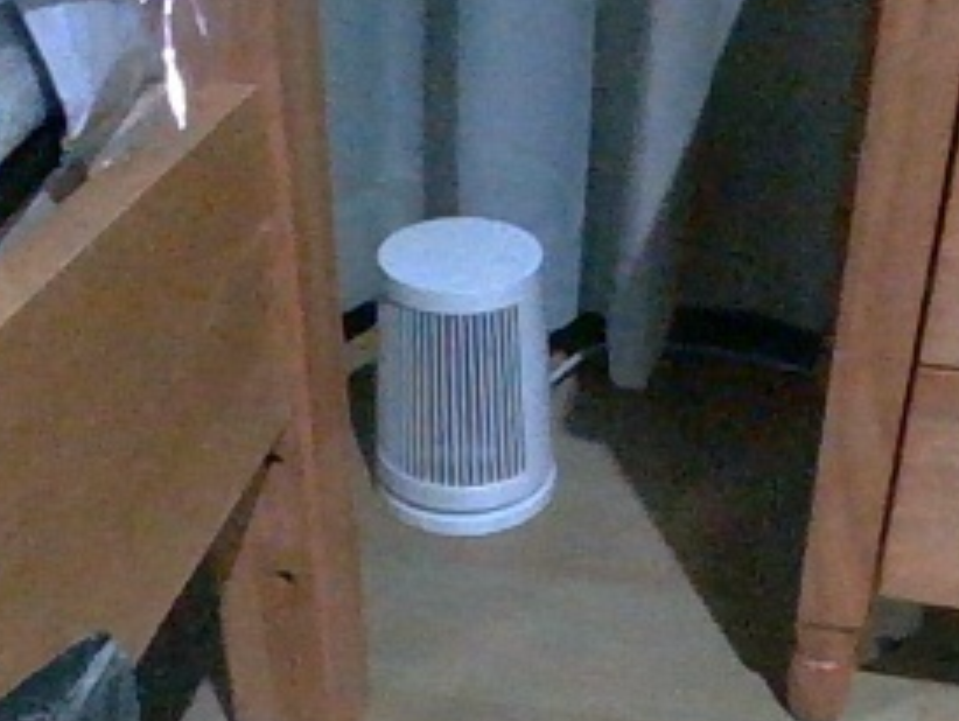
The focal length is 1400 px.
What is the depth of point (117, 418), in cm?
44.3
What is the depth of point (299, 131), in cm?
57.5
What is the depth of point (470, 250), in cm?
93.4
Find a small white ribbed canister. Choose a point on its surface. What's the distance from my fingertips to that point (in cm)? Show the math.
Where the fingertips would meet: at (682, 696), depth ≈ 10.2 cm
Small white ribbed canister: at (467, 456), depth ≈ 95.2 cm
Ahead = object depth - fingertip depth = 95.2 - 10.2 = 85.0 cm
Right of the fingertips ≈ -7.2 cm
Down from the fingertips ≈ 1.5 cm
Total distance = √(ahead² + right² + down²) = √(85.0² + (-7.2)² + 1.5²) = 85.3 cm
